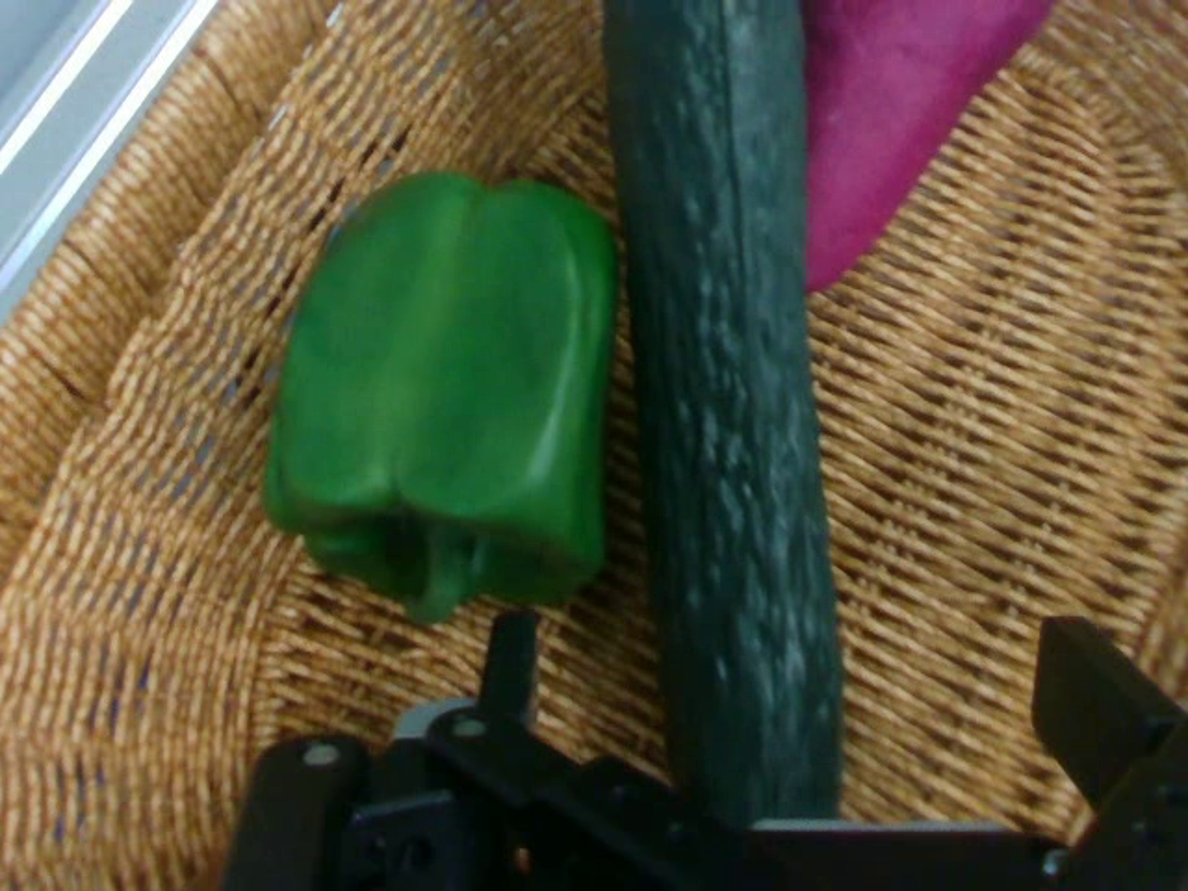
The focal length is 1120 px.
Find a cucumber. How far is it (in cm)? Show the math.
Location: (708, 73)
Endpoints: (640, 415), (814, 404)
Size in the image = √((814 - 640)² + (415 - 404)²) = 174 px
Actual size ≈ 3.2 cm
Distance = focal length × actual size / size in the image = 1120 × 3.2 / 174 = 20.6 cm
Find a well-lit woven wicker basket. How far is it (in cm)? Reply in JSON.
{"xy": [1005, 348], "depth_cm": 25.3}
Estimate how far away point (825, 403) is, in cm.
25.1
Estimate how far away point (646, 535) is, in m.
0.211
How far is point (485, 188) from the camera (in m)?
0.220
